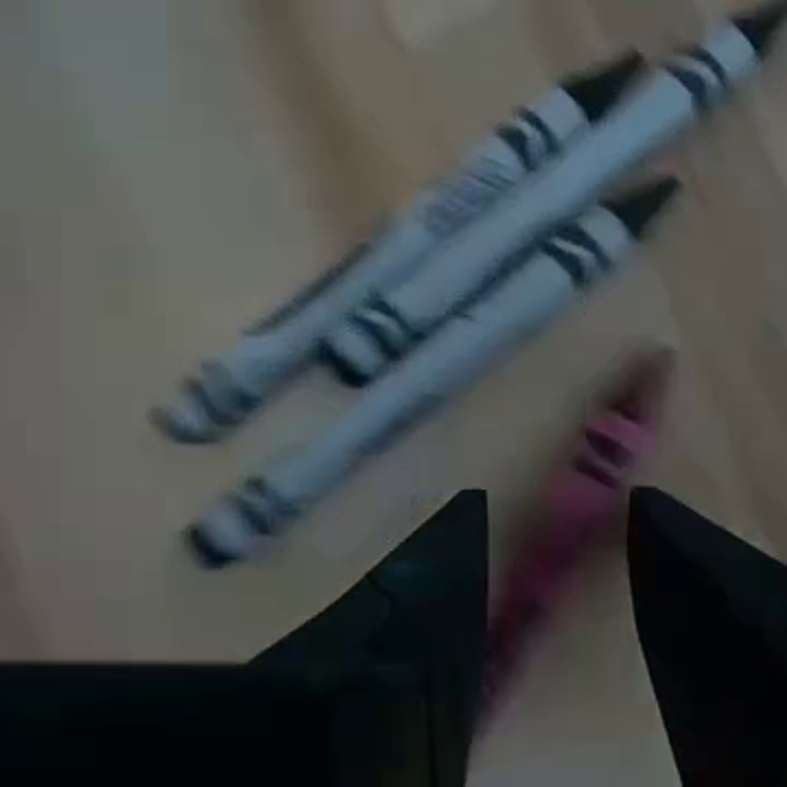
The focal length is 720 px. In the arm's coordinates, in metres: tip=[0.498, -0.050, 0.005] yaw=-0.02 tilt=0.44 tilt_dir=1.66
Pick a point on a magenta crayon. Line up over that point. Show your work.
Magenta crayon: pixel (586, 492)
Going straight down, the gripper lands at: (557, 515)
Offset right in the picture ≈ 0.005 m
Offset up in the picture ≈ 0.003 m
Picture right, in the arm's axes = (cos(yaw), sin(yaw)) = (cos(-0.02), sin(-0.02)) = (1.000, -0.020)
Picture up, in the arm's axes = (-sin(yaw), cos(yaw)) = (0.020, 1.000)
Move = offset right × picture right + offset up × picture up = 0.005 × (1.000, -0.020) + 0.003 × (0.020, 1.000) = (0.005, 0.003) m
New position = tip + move = (0.498, -0.050) + (0.005, 0.003) = (0.503, -0.047) m
Distance to move = √(0.005² + 0.003²) = 0.006 m
Already lined up (within 0.02 m)? 0.006 < 0.02, so yes
